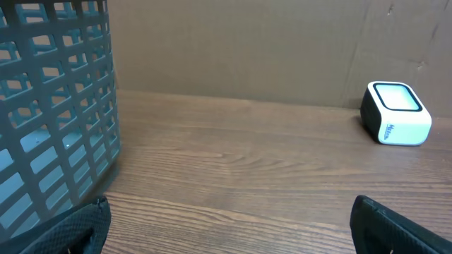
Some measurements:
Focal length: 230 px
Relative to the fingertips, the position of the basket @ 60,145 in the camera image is higher.
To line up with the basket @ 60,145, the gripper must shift left.
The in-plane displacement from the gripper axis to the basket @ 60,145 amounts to 156 mm left and 37 mm down.
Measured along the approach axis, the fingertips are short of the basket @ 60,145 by 113 mm.
